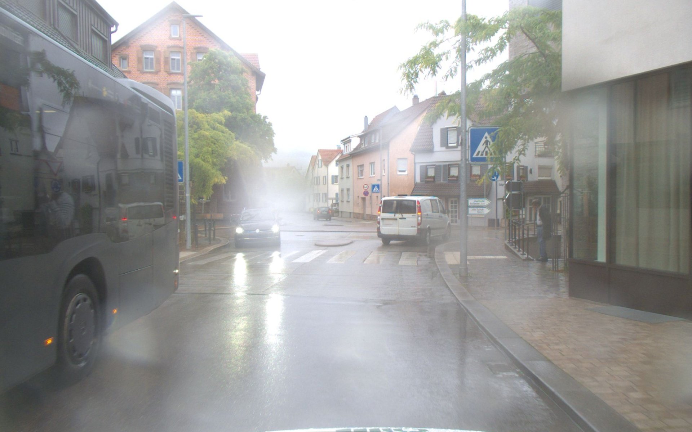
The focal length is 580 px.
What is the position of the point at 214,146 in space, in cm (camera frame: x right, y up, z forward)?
(-562, 258, 2393)

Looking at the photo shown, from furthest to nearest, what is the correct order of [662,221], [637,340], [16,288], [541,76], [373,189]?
[373,189] > [541,76] > [662,221] > [637,340] > [16,288]

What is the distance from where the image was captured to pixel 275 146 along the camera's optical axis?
4661cm

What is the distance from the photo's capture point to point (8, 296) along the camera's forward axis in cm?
393

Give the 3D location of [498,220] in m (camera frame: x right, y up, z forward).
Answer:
(10.54, -0.56, 41.87)

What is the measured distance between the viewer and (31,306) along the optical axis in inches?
164

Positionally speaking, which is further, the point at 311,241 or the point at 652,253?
the point at 311,241

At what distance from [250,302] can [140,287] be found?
308 centimetres

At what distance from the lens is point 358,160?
65299mm

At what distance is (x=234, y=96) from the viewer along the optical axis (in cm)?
4350

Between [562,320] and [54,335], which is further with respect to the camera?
[562,320]

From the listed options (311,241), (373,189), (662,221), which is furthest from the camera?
(373,189)

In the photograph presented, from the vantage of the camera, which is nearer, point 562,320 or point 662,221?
point 562,320

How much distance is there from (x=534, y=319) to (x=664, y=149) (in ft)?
10.5

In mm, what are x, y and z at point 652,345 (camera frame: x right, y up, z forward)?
(3148, -1328, 6080)

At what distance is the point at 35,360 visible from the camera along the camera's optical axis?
4.14m

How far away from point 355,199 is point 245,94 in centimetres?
2484

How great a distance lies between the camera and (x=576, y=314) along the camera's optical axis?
26.4 ft

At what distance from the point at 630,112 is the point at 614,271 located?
7.81 ft

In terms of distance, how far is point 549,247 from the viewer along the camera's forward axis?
51.5ft

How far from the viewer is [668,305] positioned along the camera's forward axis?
8.05 m

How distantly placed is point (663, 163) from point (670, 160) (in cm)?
19

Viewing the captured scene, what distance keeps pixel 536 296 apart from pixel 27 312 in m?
7.96
